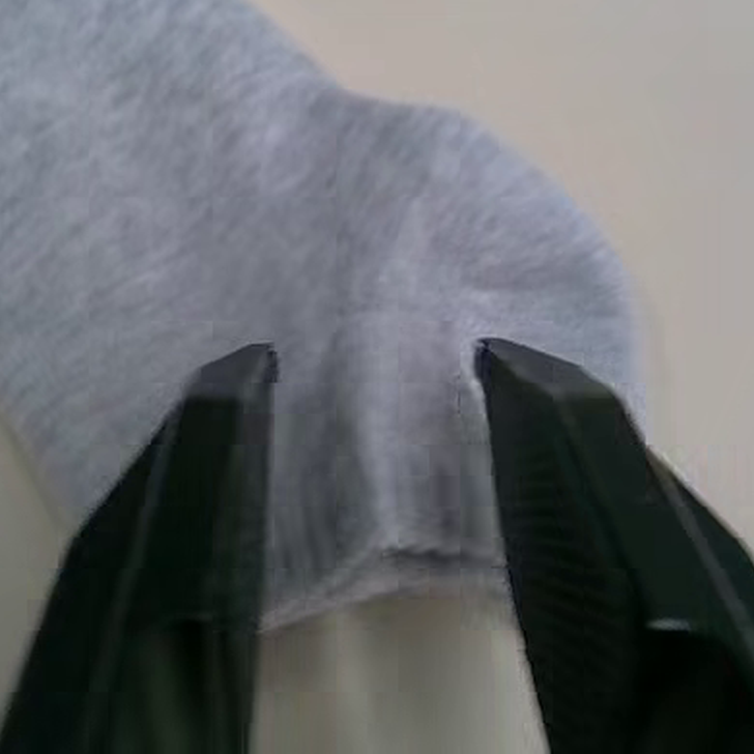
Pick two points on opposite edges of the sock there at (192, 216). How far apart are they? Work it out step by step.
Actual size ≈ 8.8 cm
Edges: (37, 467), (296, 50)
Apparent size = sqrt((296 - 37)^2 + (467 - 50)^2) = 491 px
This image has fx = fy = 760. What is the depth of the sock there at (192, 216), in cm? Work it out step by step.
Distance = focal length * actual size / apparent size = 760 * 8.8 / 491 = 13.6 cm
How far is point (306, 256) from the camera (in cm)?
12.0
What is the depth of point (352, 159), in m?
0.126
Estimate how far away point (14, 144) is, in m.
0.144
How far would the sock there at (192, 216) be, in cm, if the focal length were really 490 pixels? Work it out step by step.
Distance = focal length * actual size / apparent size = 490 * 8.8 / 491 = 8.8 cm
